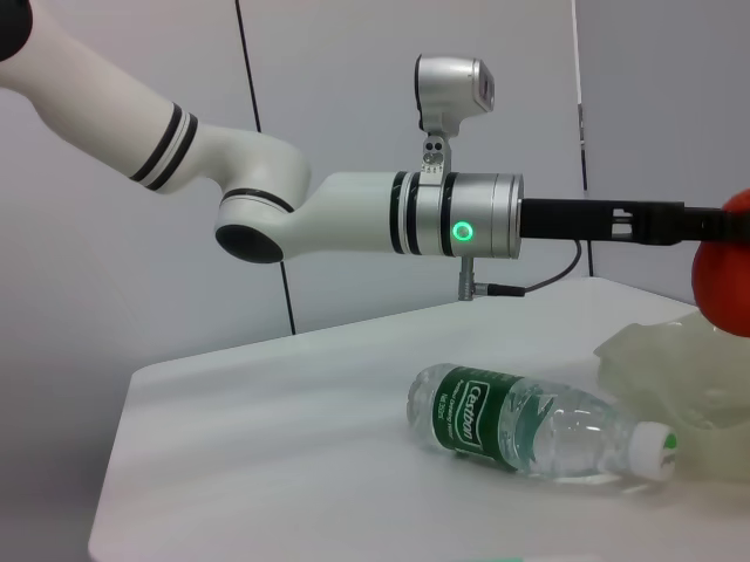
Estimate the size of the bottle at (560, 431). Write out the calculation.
True size ≈ 18.4 cm
Edge pixels: (408, 405), (675, 452)
Size in pixels = √((675 - 408)² + (452 - 405)²) = 271 px
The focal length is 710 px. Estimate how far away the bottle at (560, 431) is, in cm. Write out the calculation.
Depth = focal length × true size / size in pixels = 710 × 18.4 / 271 = 48.2 cm
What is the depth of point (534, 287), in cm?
96.0
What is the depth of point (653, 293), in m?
0.856
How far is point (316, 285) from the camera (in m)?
0.915
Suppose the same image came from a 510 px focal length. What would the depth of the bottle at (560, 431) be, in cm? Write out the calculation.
Depth = focal length × true size / size in pixels = 510 × 18.4 / 271 = 34.6 cm
